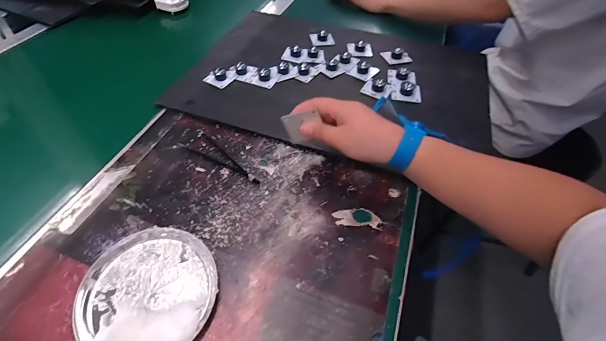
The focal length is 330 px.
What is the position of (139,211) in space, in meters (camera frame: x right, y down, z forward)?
(-0.194, 0.048, 0.375)

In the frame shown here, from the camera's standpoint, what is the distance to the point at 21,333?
0.940 feet

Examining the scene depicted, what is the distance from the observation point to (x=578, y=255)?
27.2 centimetres

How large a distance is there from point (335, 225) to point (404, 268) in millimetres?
82

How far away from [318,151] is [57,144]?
2.472ft

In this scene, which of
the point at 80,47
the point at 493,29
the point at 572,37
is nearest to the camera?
the point at 572,37

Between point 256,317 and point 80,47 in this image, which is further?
point 80,47

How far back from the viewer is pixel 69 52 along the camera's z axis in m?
0.721

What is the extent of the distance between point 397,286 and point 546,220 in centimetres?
15.0

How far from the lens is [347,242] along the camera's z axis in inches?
14.55

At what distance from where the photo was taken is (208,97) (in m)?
0.503

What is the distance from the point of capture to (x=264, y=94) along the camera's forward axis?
52.2cm

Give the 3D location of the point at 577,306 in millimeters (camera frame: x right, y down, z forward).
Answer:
(201, 100, 263)

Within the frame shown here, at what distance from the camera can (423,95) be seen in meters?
0.541

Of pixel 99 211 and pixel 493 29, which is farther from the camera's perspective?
pixel 493 29

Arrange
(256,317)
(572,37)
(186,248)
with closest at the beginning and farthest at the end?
1. (256,317)
2. (186,248)
3. (572,37)

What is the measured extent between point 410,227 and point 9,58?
848 mm

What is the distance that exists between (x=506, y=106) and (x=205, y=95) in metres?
0.690

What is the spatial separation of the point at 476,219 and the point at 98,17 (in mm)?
830

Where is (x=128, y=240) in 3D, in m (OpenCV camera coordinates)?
(-0.189, 0.075, 0.343)

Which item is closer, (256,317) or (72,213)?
(256,317)

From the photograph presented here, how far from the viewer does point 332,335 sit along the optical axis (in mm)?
305

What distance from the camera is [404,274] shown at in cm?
35.0
